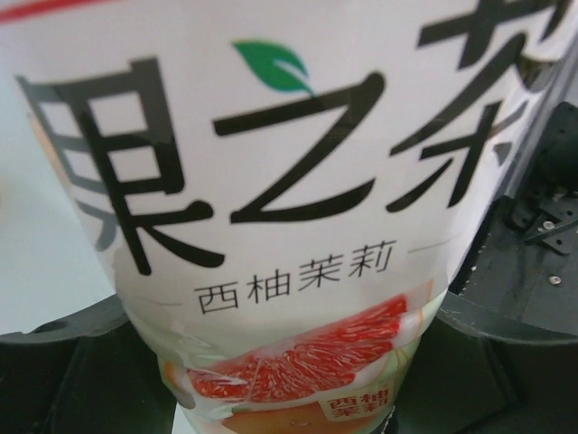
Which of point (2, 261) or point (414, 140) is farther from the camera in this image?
point (2, 261)

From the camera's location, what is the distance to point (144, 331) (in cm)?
7.3

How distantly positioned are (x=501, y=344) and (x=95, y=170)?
0.07 m

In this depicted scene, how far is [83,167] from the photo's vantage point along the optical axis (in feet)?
0.16

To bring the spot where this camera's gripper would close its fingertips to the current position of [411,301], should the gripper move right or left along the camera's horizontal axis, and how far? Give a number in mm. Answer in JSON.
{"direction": "right", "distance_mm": 26}

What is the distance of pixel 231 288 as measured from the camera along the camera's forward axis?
0.06 m

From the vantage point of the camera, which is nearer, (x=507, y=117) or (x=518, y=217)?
(x=507, y=117)

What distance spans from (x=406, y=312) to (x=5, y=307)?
0.35 m

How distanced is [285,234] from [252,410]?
51mm

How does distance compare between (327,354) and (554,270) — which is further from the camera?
(554,270)

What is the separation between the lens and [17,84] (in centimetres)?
4.4

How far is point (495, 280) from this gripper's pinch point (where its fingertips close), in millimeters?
291

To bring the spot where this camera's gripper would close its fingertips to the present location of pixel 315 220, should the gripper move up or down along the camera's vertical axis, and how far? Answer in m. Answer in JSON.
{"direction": "up", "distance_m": 0.018}

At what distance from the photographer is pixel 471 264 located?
35.7 centimetres

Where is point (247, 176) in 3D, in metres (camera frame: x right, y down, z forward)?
(-0.006, -0.006, 0.051)

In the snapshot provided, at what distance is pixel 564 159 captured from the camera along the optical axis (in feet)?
1.25

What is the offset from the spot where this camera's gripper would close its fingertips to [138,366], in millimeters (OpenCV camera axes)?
(-37, 19, -61)

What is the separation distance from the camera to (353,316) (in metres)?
0.07

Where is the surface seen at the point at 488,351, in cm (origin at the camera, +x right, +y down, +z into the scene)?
(3.5, 2.4, 6.3)

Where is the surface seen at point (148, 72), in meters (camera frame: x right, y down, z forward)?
(-0.018, -0.018, 0.044)

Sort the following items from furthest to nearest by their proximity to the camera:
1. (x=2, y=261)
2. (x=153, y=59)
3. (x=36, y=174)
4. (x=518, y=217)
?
(x=518, y=217) → (x=36, y=174) → (x=2, y=261) → (x=153, y=59)

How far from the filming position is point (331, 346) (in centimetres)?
7.2

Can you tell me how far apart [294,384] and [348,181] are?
0.165 ft

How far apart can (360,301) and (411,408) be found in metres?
0.06

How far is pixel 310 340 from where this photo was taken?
7.1 cm

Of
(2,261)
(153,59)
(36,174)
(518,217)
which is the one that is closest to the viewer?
(153,59)

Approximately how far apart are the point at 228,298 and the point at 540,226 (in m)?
0.41
